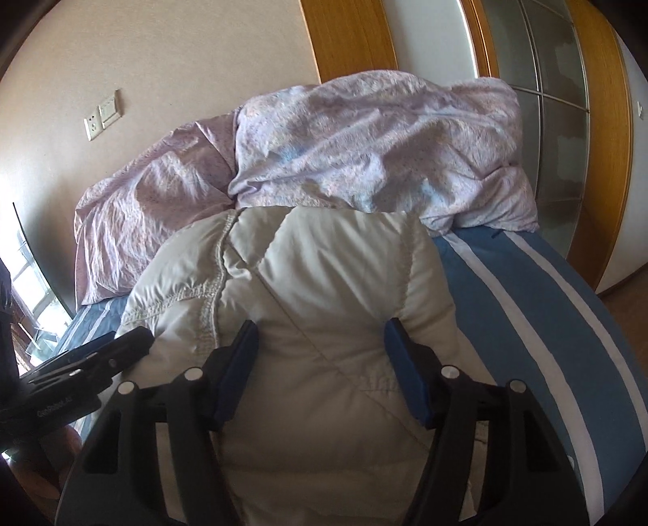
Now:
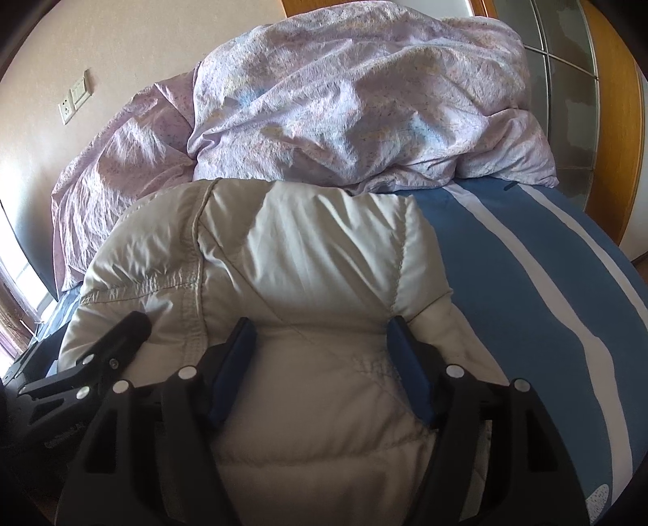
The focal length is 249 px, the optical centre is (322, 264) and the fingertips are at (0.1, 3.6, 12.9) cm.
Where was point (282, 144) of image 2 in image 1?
[320, 201]
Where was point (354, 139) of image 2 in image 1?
[377, 200]
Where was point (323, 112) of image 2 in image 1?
[355, 176]
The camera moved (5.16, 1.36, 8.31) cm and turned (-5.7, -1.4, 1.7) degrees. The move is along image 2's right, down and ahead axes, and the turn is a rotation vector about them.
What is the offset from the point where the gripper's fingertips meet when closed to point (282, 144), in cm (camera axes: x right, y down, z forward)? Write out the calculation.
In image 1: (320, 201)
Lens distortion: too large to triangulate
Depth: about 27.6 cm
Right of the camera: about -5.0 cm
Down from the camera: about -14.6 cm
From the fingertips = (right, down, depth) - fingertips = (-5.0, -14.6, 27.6) - (0.1, 3.6, 12.9) = (-5.1, -18.2, 14.7) cm
Is that point where the fingertips would close? no
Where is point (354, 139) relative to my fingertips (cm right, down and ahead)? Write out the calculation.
In image 1: (377, 200)
Lens distortion: too large to triangulate
Depth: about 26.9 cm
Right of the camera: about 3.7 cm
Down from the camera: about -14.9 cm
From the fingertips = (right, down, depth) - fingertips = (3.7, -14.9, 26.9) - (0.1, 3.6, 12.9) = (3.6, -18.5, 14.0) cm
Is that point where the fingertips would close? no
